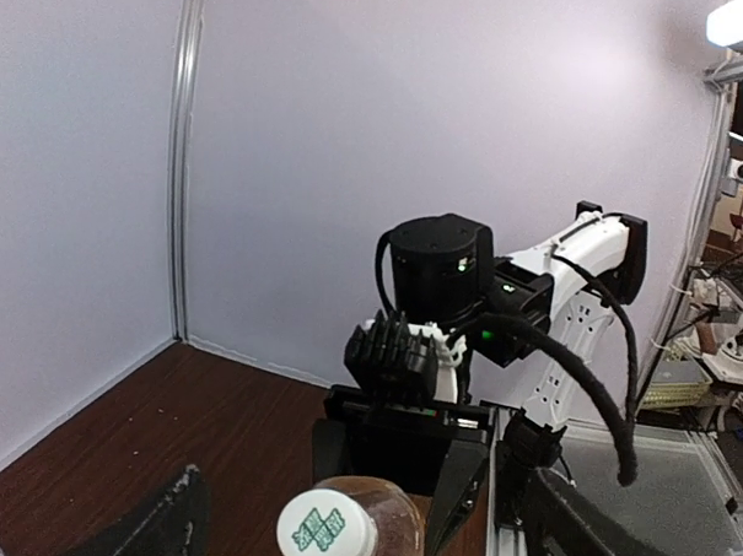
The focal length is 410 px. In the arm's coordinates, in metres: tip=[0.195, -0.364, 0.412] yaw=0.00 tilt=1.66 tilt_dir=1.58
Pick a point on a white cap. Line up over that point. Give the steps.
White cap: at (324, 527)
Going straight down, the gripper lands at: (355, 551)
Gap right in the picture ≈ -0.010 m
Gap up in the picture ≈ 0.008 m
Picture right, in the arm's axes = (cos(yaw), sin(yaw)) = (cos(0.00), sin(0.00)) = (1.000, 0.000)
Picture up, in the arm's axes = (-sin(yaw), cos(yaw)) = (0.000, 1.000)
Move = gap right · picture right + gap up · picture up = -0.010 · (1.000, 0.000) + 0.008 · (0.000, 1.000) = (-0.010, 0.008) m
Goal = tip + move = (0.195, -0.364) + (-0.010, 0.008) = (0.185, -0.356) m
Length of the move = √((-0.010)² + 0.008²) = 0.013 m
Lined up already (within 0.02 m)? 0.013 < 0.02, so yes
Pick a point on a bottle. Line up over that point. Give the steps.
Bottle: at (353, 519)
Going straight down, the gripper lands at: (355, 551)
Gap right in the picture ≈ -0.001 m
Gap up in the picture ≈ 0.009 m
Picture right, in the arm's axes = (cos(yaw), sin(yaw)) = (cos(0.00), sin(0.00)) = (1.000, 0.000)
Picture up, in the arm's axes = (-sin(yaw), cos(yaw)) = (0.000, 1.000)
Move = gap right · picture right + gap up · picture up = -0.001 · (1.000, 0.000) + 0.009 · (0.000, 1.000) = (-0.001, 0.009) m
Goal = tip + move = (0.195, -0.364) + (-0.001, 0.009) = (0.194, -0.355) m
Length of the move = √((-0.001)² + 0.009²) = 0.009 m
Lined up already (within 0.02 m)? 0.009 < 0.02, so yes
